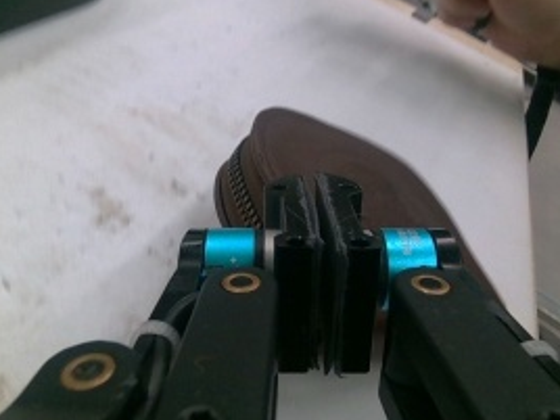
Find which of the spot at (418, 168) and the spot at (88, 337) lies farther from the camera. The spot at (418, 168).
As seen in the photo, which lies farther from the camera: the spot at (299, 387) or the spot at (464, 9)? The spot at (464, 9).
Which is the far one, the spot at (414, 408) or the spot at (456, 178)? The spot at (456, 178).
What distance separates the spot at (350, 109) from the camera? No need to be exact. 29 centimeters.
